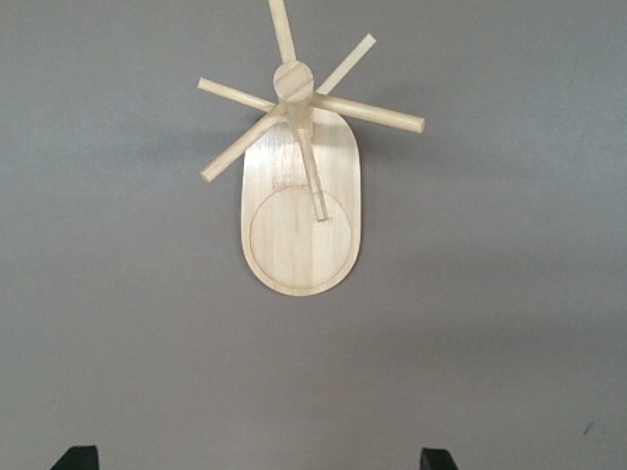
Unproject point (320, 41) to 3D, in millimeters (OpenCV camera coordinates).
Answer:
(7, -215, 625)

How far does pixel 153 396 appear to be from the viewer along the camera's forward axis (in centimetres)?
65.6

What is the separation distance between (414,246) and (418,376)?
160 millimetres

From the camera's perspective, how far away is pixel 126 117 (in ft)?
2.068

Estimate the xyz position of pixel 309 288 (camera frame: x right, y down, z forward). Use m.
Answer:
(-0.005, 0.063, 0.636)

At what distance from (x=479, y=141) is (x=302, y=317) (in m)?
0.289

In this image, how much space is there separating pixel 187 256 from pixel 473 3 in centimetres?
43.0

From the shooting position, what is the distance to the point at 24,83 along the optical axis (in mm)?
627

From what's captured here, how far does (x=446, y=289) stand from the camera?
64.7cm

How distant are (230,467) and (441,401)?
0.906 feet

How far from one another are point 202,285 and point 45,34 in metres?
0.338

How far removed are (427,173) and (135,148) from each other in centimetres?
33.9

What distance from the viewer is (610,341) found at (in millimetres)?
652

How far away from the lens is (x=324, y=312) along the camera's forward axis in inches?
25.54

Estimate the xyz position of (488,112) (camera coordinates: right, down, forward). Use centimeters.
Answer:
(19.7, -13.7, 63.2)

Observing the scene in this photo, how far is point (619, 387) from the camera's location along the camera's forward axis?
657mm

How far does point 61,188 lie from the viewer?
0.636 meters

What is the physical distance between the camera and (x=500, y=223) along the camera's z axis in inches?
25.26
